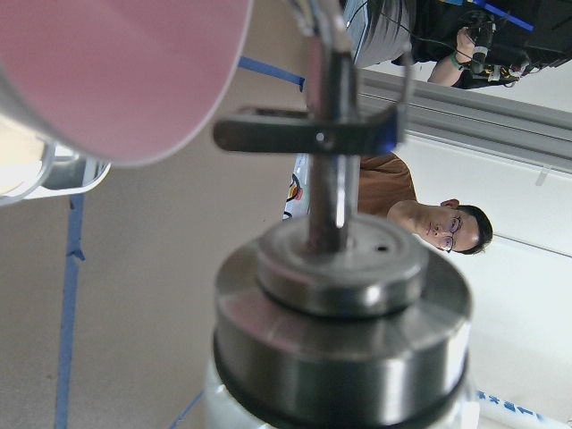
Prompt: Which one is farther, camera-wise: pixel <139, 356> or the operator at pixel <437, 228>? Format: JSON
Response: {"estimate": "operator at pixel <437, 228>"}

